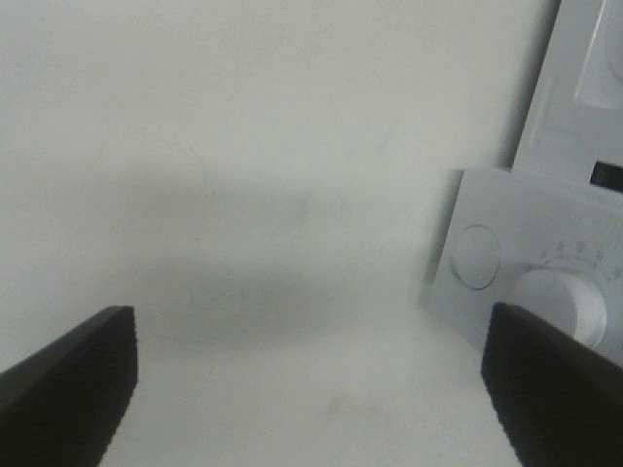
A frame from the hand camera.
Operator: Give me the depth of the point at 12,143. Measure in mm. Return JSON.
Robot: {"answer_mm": 202}
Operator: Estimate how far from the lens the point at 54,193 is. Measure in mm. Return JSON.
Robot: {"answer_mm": 214}
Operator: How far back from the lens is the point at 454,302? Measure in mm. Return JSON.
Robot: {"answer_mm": 284}
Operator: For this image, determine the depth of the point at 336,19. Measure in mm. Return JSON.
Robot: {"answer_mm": 242}
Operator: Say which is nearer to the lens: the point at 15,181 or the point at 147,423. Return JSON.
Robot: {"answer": "point at 15,181"}
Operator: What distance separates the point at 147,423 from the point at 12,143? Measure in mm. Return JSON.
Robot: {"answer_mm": 160}
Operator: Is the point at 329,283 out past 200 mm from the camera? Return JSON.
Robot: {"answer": true}
